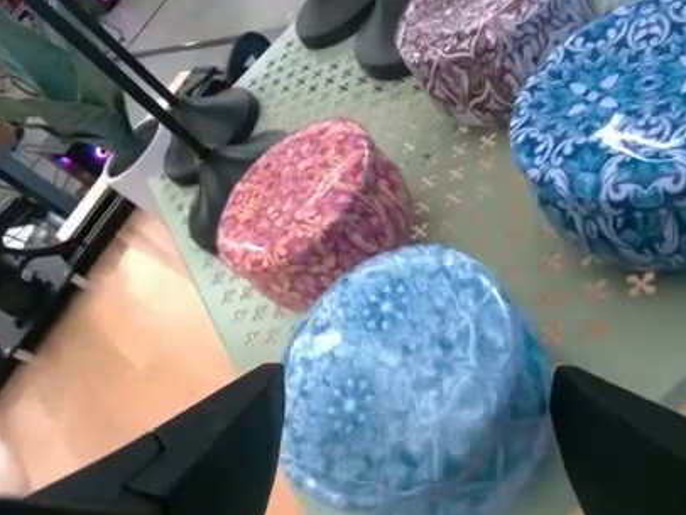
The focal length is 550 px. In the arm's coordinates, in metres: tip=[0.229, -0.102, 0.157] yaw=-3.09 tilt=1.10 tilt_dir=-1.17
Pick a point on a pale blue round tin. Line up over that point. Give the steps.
Pale blue round tin: at (409, 333)
Spot straight below the gripper: (426, 388)
Gap right in the image ≈ -0.001 m
Gap up in the image ≈ 0.012 m
Image right, in the arm's axes = (cos(yaw), sin(yaw)) = (cos(-3.09), sin(-3.09)) = (-0.999, -0.052)
Image up, in the arm's axes = (-sin(yaw), cos(yaw)) = (0.052, -0.999)
Move = gap right × image right + gap up × image up = -0.001 × (-0.999, -0.052) + 0.012 × (0.052, -0.999) = (0.002, -0.012) m
Goal = tip + move = (0.229, -0.102) + (0.002, -0.012) = (0.231, -0.114) m
Distance to move = √(0.002² + (-0.012)²) = 0.012 m
Already lined up (within 0.02 m)? 0.012 < 0.02, so yes
